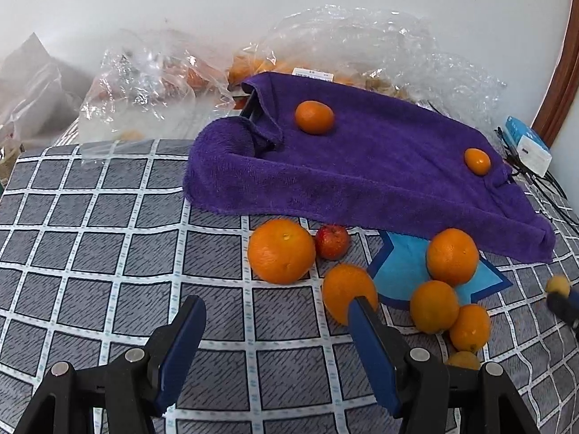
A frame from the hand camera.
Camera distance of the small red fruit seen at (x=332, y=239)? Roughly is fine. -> 7 inches
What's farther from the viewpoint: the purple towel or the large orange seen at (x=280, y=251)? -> The purple towel
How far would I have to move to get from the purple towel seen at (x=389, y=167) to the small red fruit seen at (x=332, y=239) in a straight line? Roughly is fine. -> 5 inches
